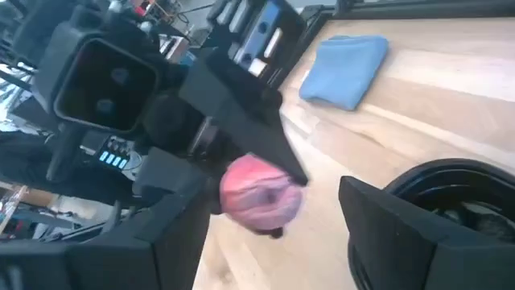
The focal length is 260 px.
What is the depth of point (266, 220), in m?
0.110
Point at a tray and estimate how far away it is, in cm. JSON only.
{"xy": [451, 189], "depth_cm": 23.9}
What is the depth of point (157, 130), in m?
0.152
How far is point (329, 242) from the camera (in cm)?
32.7
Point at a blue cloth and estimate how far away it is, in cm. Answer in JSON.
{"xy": [346, 60], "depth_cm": 43.2}
